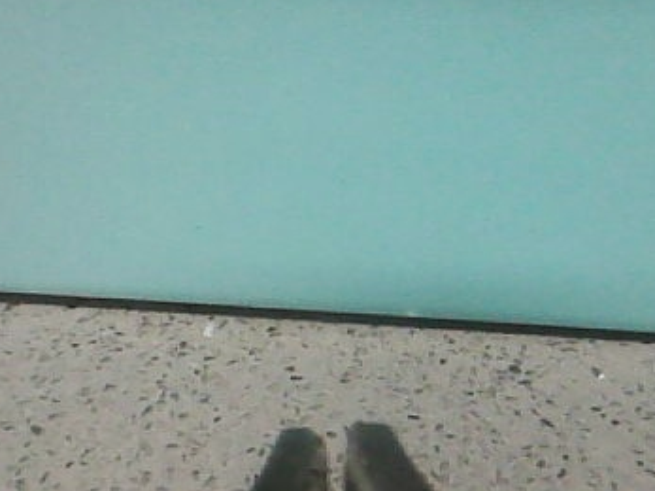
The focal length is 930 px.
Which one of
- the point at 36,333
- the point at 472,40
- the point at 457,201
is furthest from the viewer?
the point at 36,333

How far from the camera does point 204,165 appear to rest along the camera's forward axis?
189 millimetres

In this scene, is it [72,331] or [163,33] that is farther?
[72,331]

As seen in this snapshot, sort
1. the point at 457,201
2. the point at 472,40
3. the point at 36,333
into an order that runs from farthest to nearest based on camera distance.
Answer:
the point at 36,333 > the point at 457,201 > the point at 472,40

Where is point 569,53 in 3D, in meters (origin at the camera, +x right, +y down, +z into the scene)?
(0.043, -0.034, 0.168)

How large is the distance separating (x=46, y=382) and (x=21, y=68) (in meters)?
0.066

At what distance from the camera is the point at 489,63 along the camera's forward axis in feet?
0.558

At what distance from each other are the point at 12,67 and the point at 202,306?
0.071 m

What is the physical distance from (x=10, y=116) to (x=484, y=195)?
0.313 ft

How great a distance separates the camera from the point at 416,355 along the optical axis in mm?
209

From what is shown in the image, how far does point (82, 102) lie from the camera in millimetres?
182

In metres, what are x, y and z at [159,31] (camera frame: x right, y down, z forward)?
(-0.031, -0.039, 0.171)

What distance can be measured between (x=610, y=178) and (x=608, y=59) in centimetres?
2.6

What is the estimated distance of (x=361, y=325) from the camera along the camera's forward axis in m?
0.217

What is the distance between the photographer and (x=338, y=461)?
100 mm

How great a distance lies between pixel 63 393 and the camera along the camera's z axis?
0.645ft

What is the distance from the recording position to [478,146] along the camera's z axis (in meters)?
0.182

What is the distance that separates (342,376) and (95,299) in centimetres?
6.4

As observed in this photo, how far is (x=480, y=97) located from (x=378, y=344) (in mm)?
65

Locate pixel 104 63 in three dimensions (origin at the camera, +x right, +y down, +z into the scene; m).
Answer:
(-0.042, -0.034, 0.176)

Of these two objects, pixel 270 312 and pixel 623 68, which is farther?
pixel 270 312

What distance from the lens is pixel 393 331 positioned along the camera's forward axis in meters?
0.216

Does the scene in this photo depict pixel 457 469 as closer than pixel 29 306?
Yes
